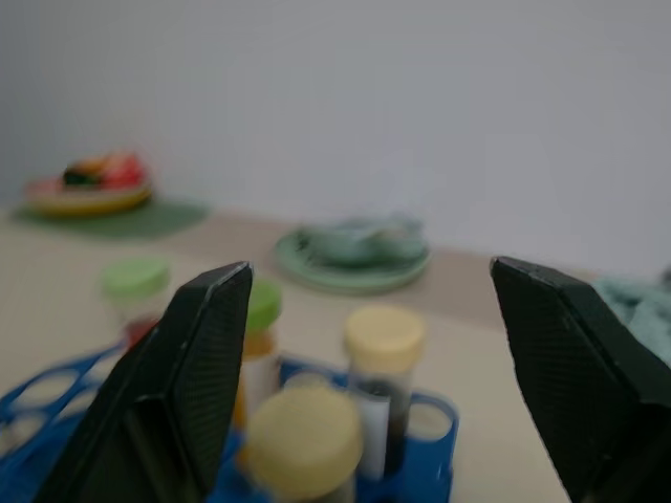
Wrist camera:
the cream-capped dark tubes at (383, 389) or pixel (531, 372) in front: Pixel (531, 372).
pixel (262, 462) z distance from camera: 12.4 centimetres.
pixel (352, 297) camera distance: 45.3 centimetres.
